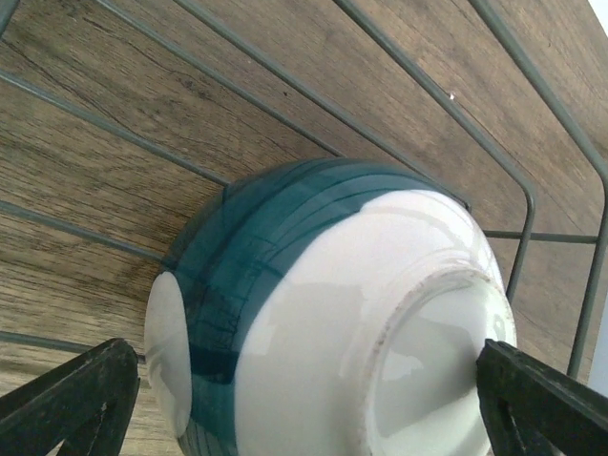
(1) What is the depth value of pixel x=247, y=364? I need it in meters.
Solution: 0.07 m.
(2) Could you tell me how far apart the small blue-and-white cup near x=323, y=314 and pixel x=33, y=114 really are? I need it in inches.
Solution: The distance is about 4 in.
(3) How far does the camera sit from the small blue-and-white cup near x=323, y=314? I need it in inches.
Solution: The small blue-and-white cup near x=323, y=314 sits about 3 in away.
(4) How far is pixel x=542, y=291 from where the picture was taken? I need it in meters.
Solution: Approximately 0.29 m.
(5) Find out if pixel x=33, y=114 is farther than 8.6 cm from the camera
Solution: yes
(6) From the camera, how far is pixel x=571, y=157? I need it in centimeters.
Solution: I'd say 31 cm.
